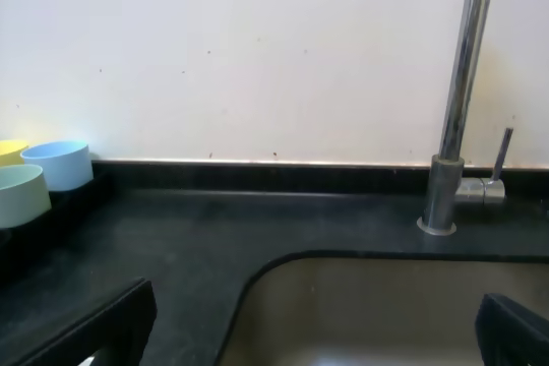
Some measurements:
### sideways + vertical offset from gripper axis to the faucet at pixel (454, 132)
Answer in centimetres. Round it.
15 centimetres to the right, 5 centimetres down

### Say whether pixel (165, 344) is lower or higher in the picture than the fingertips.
lower

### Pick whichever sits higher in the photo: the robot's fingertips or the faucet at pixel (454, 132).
the faucet at pixel (454, 132)

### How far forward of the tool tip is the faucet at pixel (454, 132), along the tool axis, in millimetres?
293 millimetres

